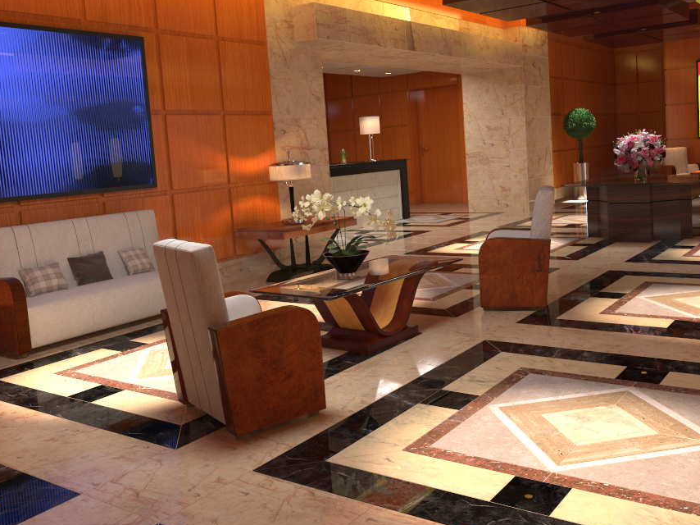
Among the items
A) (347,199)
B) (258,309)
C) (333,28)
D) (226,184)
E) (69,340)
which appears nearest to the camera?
(258,309)

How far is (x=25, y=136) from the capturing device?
6.07 metres

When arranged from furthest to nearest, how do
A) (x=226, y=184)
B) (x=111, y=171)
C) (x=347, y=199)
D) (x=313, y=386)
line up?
(x=347, y=199) > (x=226, y=184) > (x=111, y=171) > (x=313, y=386)

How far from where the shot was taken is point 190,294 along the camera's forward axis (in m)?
3.57

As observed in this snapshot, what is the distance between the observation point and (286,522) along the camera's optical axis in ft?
9.13

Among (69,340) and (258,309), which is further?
(69,340)

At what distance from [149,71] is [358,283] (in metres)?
3.64

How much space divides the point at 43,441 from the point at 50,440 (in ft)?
0.12

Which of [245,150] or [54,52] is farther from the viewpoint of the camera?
[245,150]

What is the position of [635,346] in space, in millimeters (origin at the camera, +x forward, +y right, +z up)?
(4640, 1829, -537)

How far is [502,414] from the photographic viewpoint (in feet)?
12.0

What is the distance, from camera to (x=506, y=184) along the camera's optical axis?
14.0 meters

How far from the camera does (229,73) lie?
791 centimetres

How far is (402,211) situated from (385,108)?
4.15m

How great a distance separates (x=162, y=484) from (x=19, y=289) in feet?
9.31

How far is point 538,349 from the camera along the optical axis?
4.75 metres

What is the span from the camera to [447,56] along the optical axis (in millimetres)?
11140

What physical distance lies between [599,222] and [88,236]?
6.44 meters

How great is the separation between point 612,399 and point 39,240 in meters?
4.55

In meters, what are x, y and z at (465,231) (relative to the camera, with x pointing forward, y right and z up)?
(11.22, 1.80, 0.48)

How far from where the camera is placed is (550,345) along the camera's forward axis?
189 inches

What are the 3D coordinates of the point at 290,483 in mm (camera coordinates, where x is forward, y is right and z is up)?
(3102, -246, -918)

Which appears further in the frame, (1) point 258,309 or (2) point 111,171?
(2) point 111,171
